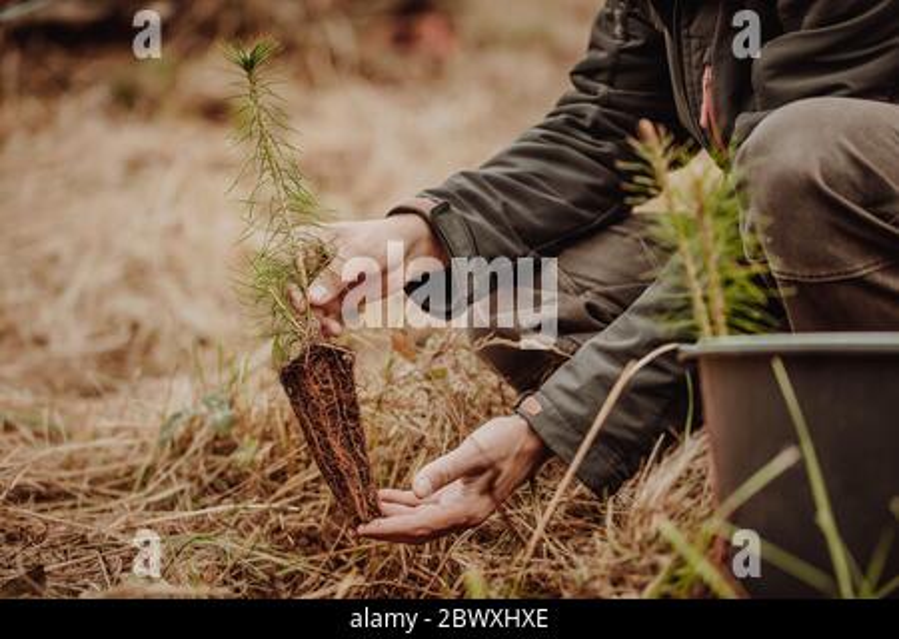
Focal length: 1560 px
What would you say the width of the pine seedling at column 288, row 284 is?
Options: 0.08 m | 0.05 m | 0.03 m
Answer:
0.08 m
Please, the length of the pine seedling at column 288, row 284?
Options: 0.46 m | 0.82 m | 1.47 m | 2.63 m
Answer:
0.46 m
Please determine how far apart the jacket cuff at column 570, row 442 and the pine seedling at column 288, row 284 are.
Options: 0.31 m | 0.50 m
Answer:
0.31 m
Please estimate the real-world length of the jacket cuff at column 570, row 442, taking its longest visible dimension.
Options: 0.29 m | 0.07 m | 0.12 m | 0.18 m
Answer:
0.12 m
